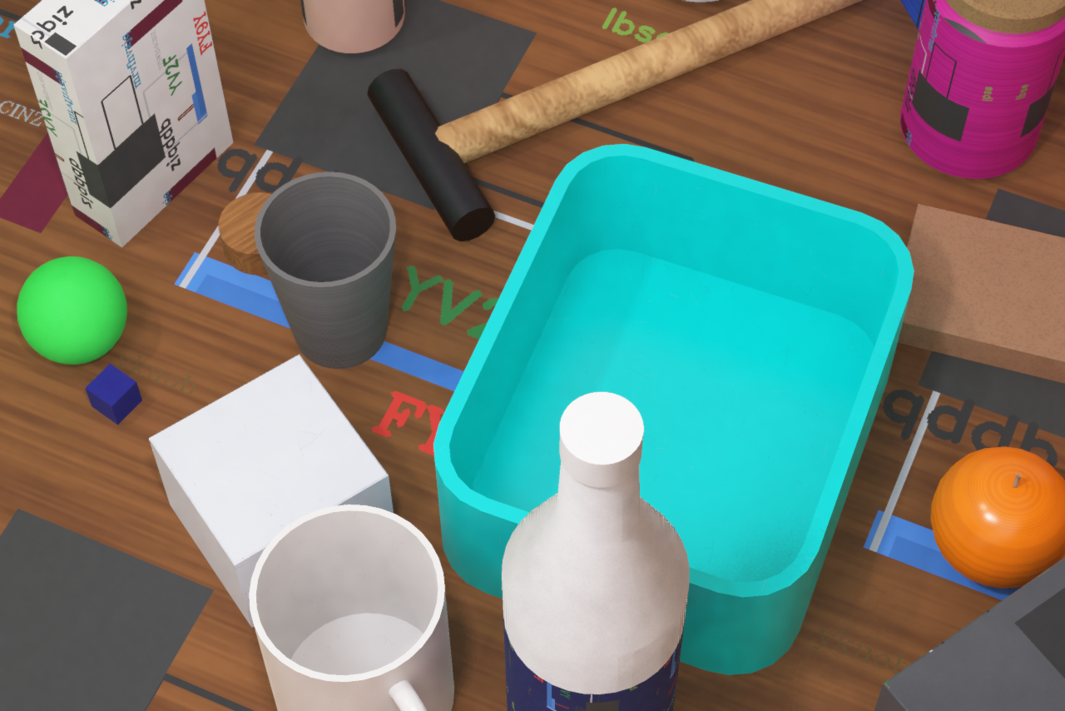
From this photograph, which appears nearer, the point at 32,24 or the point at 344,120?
the point at 32,24

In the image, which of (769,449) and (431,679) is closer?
(431,679)

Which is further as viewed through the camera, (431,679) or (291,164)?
(291,164)

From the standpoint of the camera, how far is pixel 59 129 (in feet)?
3.620

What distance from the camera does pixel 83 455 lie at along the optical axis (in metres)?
1.098

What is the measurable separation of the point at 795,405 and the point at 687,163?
13.9 centimetres

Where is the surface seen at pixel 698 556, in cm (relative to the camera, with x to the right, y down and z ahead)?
(8.3, 10.1, 106.2)

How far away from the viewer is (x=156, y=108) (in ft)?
3.679

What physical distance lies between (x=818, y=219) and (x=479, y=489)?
22.1 cm

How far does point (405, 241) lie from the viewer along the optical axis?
116.9 centimetres

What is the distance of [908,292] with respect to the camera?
1045 mm

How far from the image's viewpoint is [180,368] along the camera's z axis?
3.696 ft

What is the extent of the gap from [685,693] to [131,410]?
327 millimetres

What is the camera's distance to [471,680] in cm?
103.0

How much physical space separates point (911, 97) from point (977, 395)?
175 mm

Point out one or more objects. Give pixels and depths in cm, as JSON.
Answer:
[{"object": "bottle", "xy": [595, 578], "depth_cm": 81.1}, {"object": "ball", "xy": [71, 310], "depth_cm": 108.5}]

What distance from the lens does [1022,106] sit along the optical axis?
1133 millimetres

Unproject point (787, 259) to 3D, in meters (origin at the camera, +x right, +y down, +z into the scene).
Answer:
(0.134, -0.051, 1.114)
